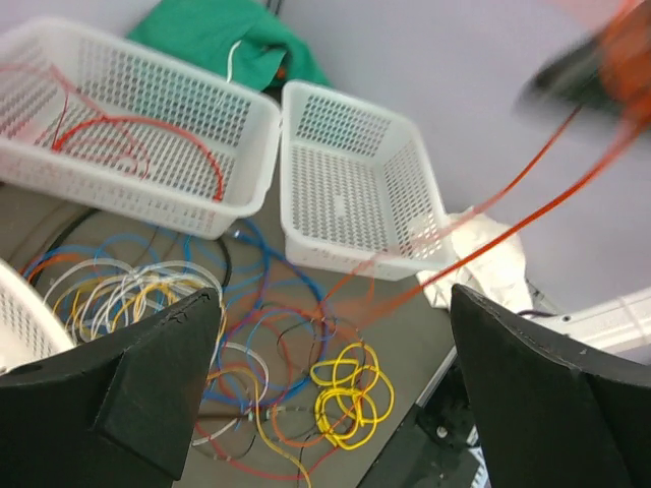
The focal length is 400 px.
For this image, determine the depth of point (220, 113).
Point (220, 113) sits about 0.63 metres away.
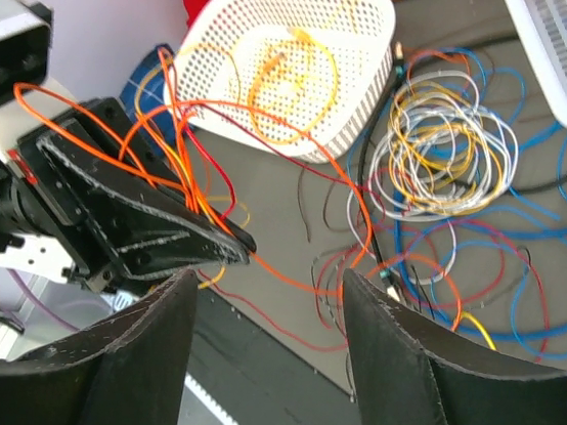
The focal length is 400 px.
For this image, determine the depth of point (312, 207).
Point (312, 207) sits about 0.55 metres away.
